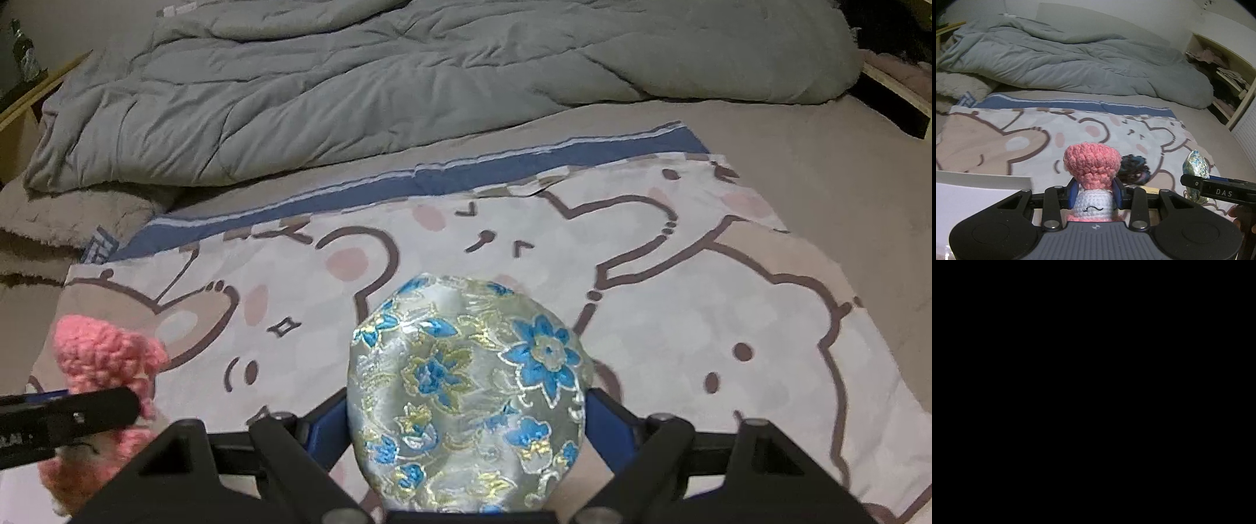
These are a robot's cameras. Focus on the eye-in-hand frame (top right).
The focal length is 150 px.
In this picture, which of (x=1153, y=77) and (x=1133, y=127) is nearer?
(x=1133, y=127)

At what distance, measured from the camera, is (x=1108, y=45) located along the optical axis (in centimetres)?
79.2

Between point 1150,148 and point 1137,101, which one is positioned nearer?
point 1150,148

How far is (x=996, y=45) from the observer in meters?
0.39

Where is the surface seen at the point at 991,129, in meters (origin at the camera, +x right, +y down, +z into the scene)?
(-0.293, -0.047, 0.346)

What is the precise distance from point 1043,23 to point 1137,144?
3.085ft

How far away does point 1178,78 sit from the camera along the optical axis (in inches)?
34.21

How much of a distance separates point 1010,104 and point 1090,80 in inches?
14.15

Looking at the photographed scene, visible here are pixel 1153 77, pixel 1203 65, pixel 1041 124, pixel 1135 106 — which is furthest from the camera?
pixel 1203 65

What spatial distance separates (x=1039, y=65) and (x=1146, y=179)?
562 millimetres

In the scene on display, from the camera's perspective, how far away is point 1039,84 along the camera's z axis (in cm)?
53.5

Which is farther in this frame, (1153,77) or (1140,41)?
(1140,41)

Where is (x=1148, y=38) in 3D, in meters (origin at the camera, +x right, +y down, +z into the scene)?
(0.437, -0.880, 0.929)

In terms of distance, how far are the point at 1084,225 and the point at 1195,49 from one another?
1.70m

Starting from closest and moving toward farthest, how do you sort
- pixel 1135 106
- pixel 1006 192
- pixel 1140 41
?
pixel 1006 192, pixel 1135 106, pixel 1140 41

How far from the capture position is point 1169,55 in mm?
912

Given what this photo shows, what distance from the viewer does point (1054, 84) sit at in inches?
21.98

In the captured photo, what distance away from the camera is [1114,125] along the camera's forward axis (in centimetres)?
48.8

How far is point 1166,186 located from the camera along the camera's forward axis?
0.38m

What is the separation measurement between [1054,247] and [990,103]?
484 mm

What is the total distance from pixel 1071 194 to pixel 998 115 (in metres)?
0.39

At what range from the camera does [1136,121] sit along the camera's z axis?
0.54 meters

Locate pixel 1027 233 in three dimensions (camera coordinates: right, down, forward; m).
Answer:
(-0.029, 0.037, 0.051)
